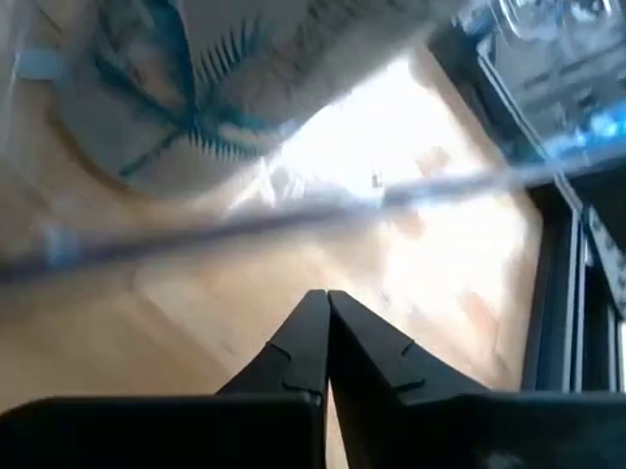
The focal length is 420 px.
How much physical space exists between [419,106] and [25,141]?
0.664 ft

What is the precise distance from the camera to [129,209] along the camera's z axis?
115mm

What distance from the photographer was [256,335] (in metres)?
0.131

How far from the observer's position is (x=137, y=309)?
0.357ft

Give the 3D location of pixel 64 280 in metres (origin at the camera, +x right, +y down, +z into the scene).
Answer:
(-0.060, 0.011, 0.099)

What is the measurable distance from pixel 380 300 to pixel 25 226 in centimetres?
12.7

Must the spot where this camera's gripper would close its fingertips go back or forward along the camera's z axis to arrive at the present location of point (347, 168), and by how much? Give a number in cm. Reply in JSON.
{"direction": "forward", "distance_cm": 7.6}

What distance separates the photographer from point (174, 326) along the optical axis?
11.4 cm

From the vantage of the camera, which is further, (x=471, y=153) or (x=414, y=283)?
(x=471, y=153)

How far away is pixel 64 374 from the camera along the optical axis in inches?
3.68

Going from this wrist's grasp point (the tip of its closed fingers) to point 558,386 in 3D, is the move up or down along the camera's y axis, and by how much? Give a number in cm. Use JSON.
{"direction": "down", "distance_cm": 5.8}

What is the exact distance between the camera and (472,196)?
25.7 cm

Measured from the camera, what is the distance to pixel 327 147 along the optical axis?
18.1cm

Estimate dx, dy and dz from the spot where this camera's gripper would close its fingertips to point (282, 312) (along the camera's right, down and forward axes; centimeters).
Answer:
(-1.5, 0.7, 3.1)

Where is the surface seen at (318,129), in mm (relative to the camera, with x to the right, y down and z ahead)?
(2, -45, 181)

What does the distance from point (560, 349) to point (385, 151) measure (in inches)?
5.69

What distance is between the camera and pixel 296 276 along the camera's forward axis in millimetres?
149

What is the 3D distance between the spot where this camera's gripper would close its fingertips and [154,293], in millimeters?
48

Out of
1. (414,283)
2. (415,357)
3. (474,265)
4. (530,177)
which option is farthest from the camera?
(530,177)

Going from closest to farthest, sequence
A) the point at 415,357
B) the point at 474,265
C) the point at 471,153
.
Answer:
the point at 415,357 → the point at 474,265 → the point at 471,153

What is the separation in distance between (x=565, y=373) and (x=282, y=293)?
17.3 cm

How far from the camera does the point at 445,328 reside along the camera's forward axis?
19.8 cm

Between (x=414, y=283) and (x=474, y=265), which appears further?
(x=474, y=265)

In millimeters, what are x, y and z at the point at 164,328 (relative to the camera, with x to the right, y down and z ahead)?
(-40, 26, 112)

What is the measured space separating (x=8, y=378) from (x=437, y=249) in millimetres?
182

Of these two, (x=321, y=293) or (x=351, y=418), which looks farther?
(x=321, y=293)
